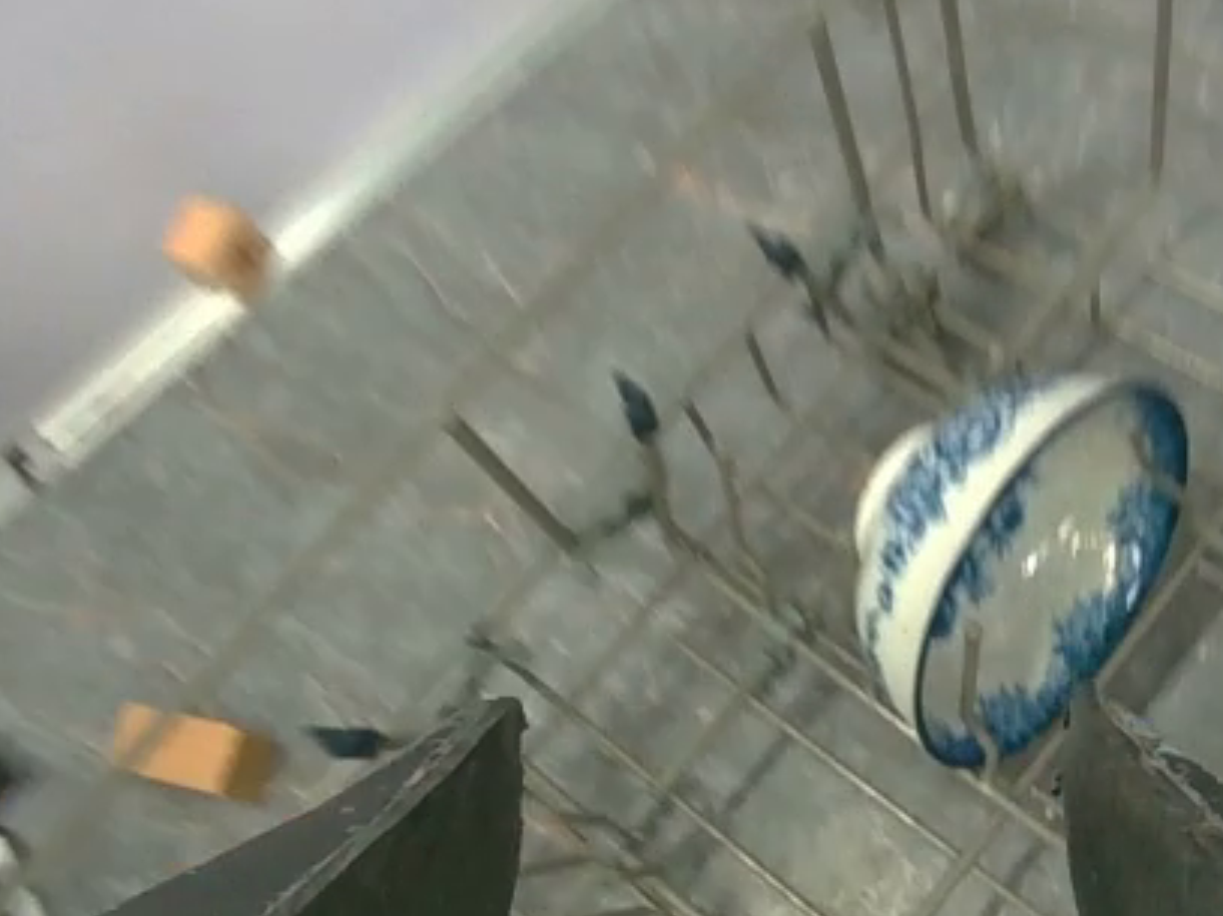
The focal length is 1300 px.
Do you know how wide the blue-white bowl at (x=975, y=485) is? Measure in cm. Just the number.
10.6

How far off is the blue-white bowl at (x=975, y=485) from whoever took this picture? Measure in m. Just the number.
0.319

